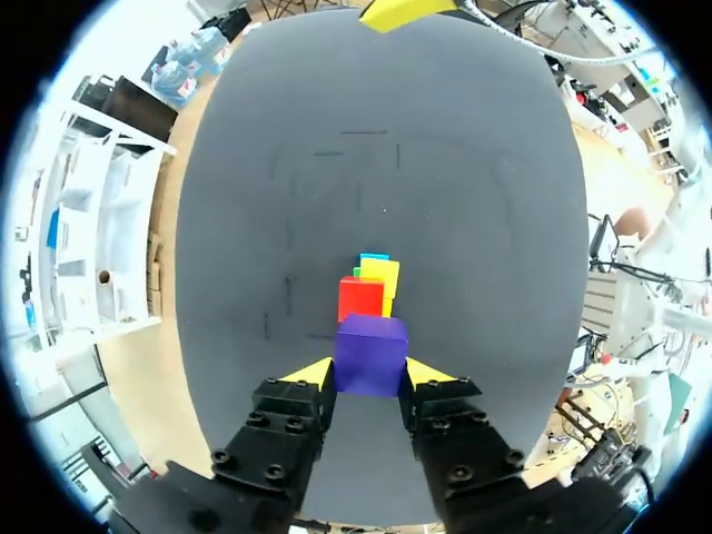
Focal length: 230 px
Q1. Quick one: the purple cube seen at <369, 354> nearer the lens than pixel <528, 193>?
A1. Yep.

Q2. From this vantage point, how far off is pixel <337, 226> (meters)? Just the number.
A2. 0.275

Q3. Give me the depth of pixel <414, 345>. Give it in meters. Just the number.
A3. 0.278

